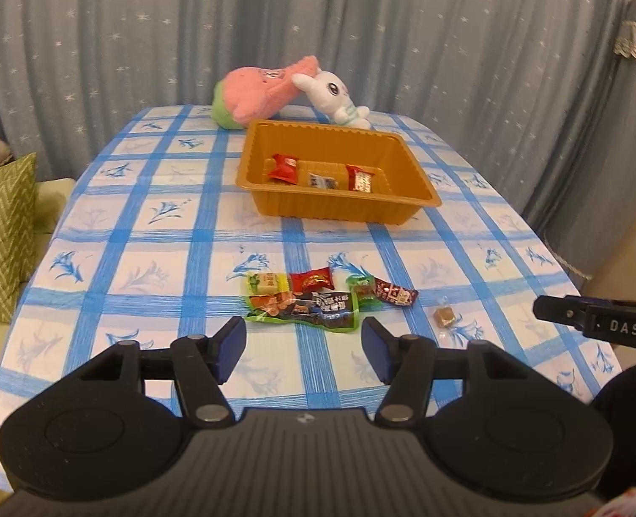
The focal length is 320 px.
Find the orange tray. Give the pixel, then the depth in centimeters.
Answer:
(415, 181), 46.2 centimeters

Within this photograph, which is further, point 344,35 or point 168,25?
point 344,35

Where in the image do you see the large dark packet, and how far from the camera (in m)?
[309,310], 0.305 m

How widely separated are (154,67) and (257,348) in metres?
0.82

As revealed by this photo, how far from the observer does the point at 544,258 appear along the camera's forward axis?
456 millimetres

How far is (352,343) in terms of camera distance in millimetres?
305

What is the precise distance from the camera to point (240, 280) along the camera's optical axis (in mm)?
342

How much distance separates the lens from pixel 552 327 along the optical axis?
13.60 inches

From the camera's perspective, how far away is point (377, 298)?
0.34 metres

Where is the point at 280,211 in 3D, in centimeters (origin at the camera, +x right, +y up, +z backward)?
(-5.0, 6.3, -42.1)

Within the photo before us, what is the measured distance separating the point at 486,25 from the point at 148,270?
43.66 inches

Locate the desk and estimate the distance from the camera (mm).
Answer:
[165, 249], 354 mm

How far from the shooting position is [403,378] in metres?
0.08

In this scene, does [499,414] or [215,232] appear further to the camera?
[215,232]

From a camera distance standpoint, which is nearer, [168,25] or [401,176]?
[401,176]

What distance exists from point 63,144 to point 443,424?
3.829 ft

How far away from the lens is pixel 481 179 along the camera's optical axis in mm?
629

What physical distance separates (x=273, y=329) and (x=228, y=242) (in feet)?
0.45

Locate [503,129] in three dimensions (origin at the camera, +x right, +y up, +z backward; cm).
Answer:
(76.2, 51.0, -104.1)

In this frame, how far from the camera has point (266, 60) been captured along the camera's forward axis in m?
0.78
